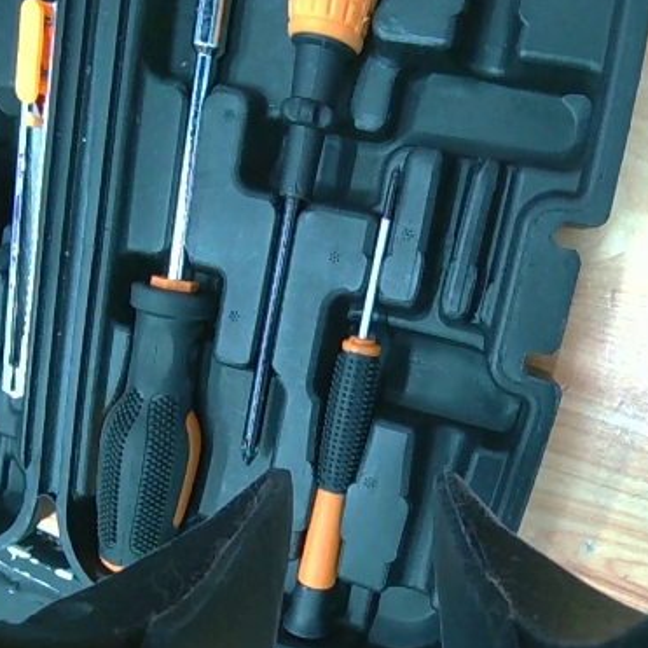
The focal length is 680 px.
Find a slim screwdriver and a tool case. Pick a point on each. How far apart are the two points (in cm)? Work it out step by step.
Slim screwdriver: pixel (353, 392), depth: about 19.5 cm
Tool case: pixel (493, 91), depth: about 18.5 cm
Gap across the image: about 9.1 cm
Depth gap = 19.5 - 18.5 = 1.0 cm
Distance = sqrt(gap across the image^2 + depth gap^2) = sqrt(9.1^2 + 1.0^2) = 9.2 cm
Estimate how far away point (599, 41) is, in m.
0.17
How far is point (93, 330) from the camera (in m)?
0.21
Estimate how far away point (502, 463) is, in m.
0.19
